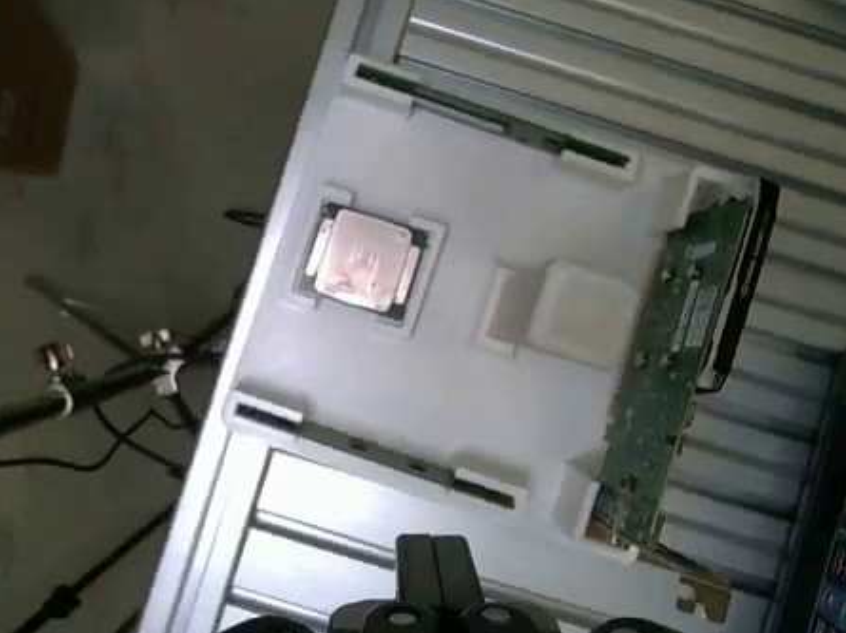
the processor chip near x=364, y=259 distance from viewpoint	35.5 cm
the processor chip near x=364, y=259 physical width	5.1 cm
